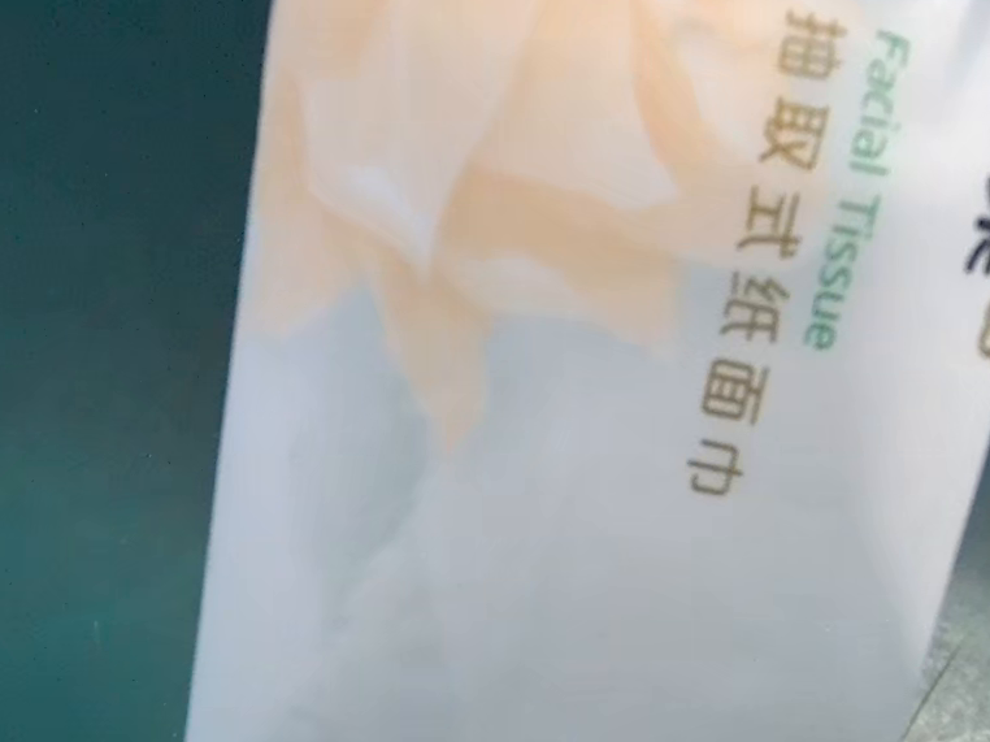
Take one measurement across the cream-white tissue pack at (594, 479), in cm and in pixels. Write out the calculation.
True size ≈ 8.4 cm
Endpoints: (226, 407), (954, 551)
Apparent size = √((954 - 226)² + (551 - 407)²) = 742 px
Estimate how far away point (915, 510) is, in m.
0.095
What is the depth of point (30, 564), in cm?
16.3
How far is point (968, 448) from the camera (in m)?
0.095
